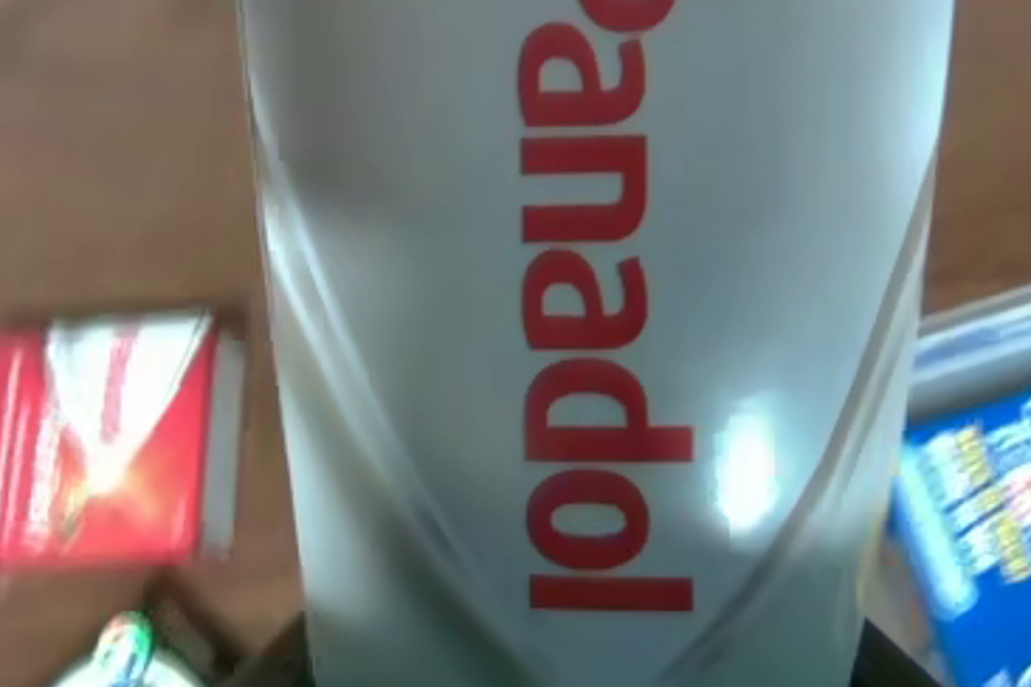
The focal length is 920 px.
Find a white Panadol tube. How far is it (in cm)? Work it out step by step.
Position in the image: (595, 29)
Edges: (273, 330), (918, 316)
Apparent size = sqrt((918 - 273)^2 + (330 - 316)^2) = 645 px
Physical size: about 4.7 cm
Depth = focal length * physical size / apparent size = 920 * 4.7 / 645 = 6.7 cm
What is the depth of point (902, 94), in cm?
6.2
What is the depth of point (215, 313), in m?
0.317
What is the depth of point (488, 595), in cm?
6.8
